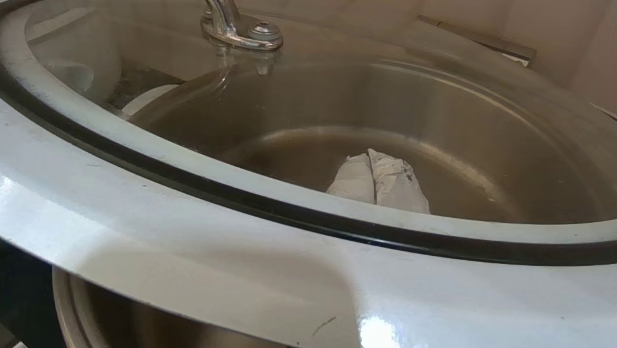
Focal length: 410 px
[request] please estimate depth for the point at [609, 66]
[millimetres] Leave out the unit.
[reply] 332
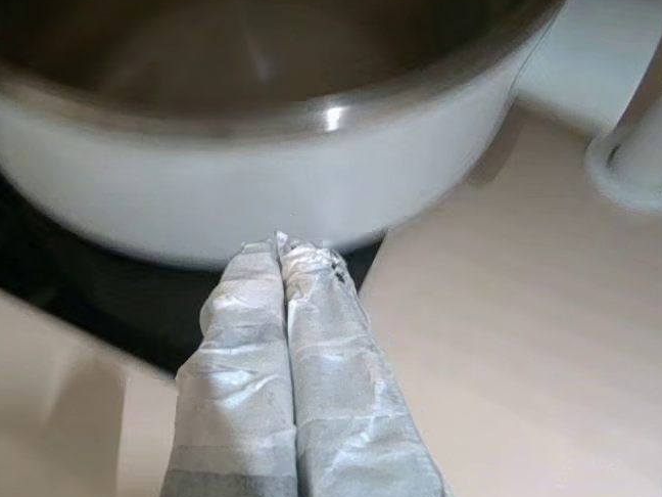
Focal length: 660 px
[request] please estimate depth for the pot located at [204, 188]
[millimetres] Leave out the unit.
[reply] 269
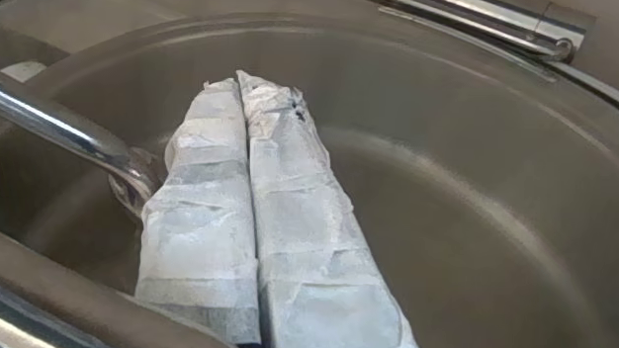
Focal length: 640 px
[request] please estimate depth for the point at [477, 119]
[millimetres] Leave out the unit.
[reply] 339
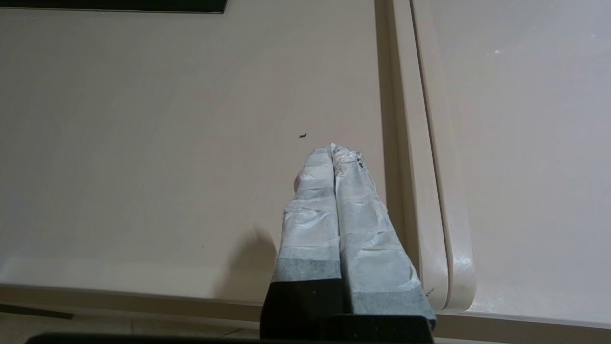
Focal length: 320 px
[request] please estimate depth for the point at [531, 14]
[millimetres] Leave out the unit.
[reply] 316
